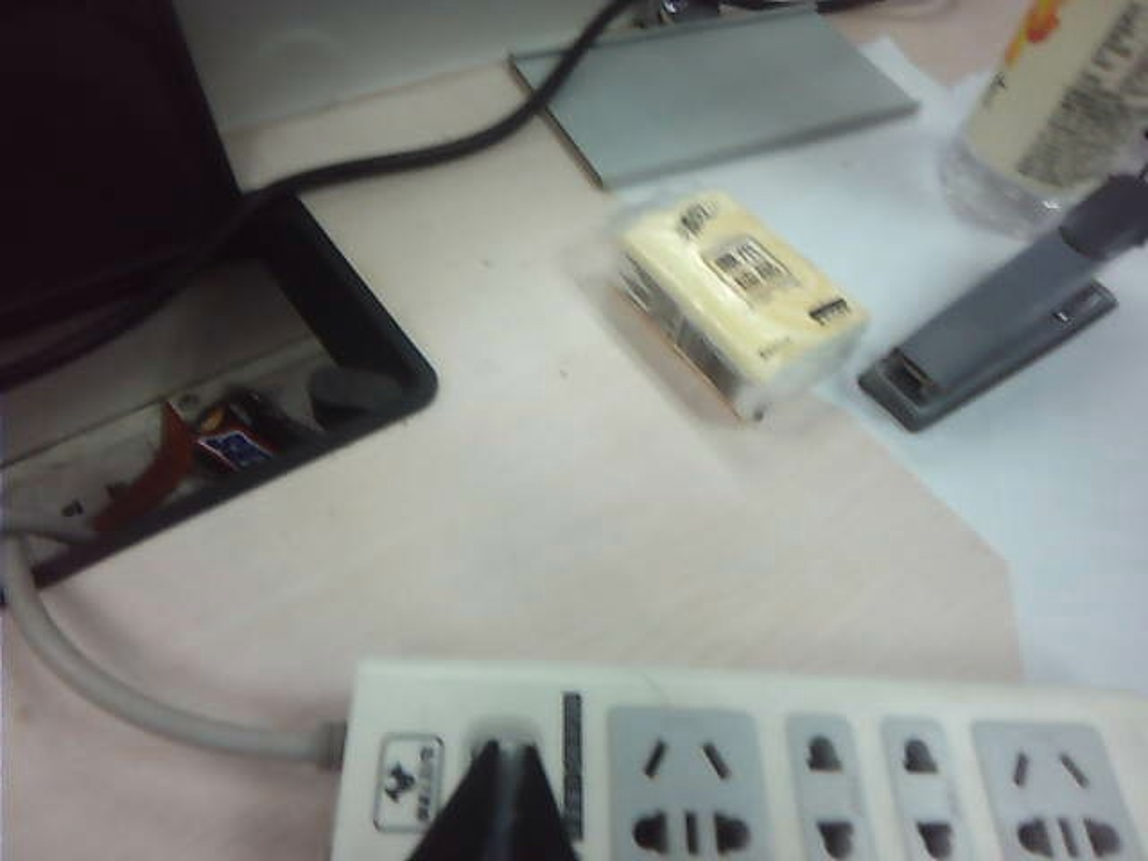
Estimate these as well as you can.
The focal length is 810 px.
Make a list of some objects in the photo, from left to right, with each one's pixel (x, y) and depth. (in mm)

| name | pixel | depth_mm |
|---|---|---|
| black plastic frame | [334, 302] | 279 |
| gray metal plate | [646, 104] | 365 |
| white power strip | [650, 765] | 177 |
| yellow tissue pack | [763, 323] | 266 |
| gray stapler | [1026, 307] | 278 |
| white paper sheet | [1050, 465] | 291 |
| clear plastic bottle | [1068, 95] | 314 |

